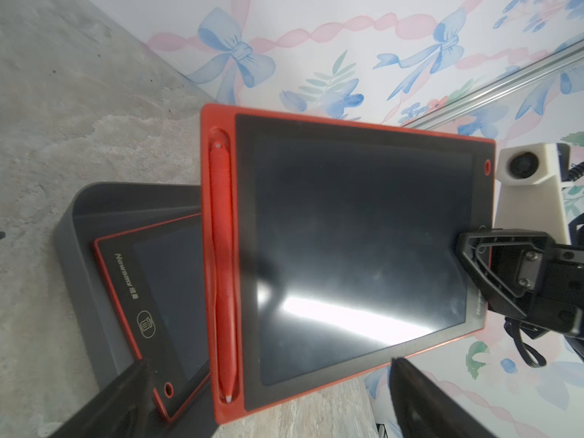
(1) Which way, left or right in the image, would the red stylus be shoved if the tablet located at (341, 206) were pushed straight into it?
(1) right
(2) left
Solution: 2
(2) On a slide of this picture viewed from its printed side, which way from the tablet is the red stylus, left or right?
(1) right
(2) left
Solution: 2
